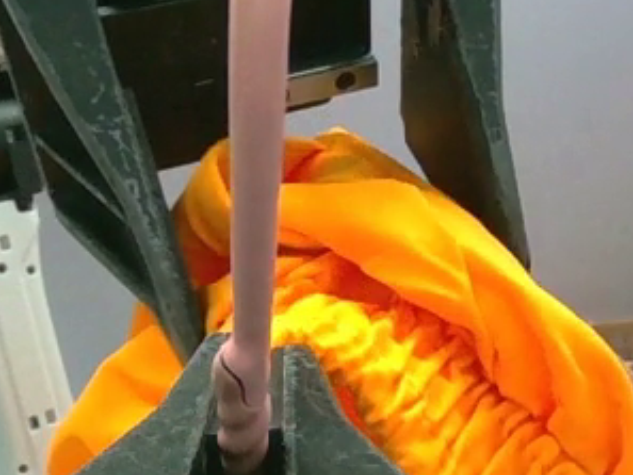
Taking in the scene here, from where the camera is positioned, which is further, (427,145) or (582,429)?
(427,145)

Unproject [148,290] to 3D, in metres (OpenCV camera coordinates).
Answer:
(-0.037, 0.012, 0.205)

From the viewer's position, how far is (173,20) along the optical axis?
0.735 ft

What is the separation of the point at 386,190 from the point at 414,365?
39 millimetres

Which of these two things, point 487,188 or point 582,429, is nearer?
point 582,429

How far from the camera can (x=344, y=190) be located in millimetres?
189

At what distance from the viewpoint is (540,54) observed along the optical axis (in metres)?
0.820

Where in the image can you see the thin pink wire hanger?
[261,60]

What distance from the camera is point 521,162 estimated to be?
859 millimetres

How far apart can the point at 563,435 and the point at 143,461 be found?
0.318ft

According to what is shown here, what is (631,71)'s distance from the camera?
84.1 cm

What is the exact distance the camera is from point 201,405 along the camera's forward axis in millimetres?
109

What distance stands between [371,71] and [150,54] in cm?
6.6

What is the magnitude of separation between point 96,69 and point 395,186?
67 mm

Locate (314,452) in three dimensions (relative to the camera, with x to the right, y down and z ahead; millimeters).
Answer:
(0, 22, 94)

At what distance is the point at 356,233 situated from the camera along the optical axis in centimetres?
18.3

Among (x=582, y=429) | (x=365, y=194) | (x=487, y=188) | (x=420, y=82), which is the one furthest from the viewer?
(x=420, y=82)

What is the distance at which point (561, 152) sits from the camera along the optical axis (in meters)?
0.865
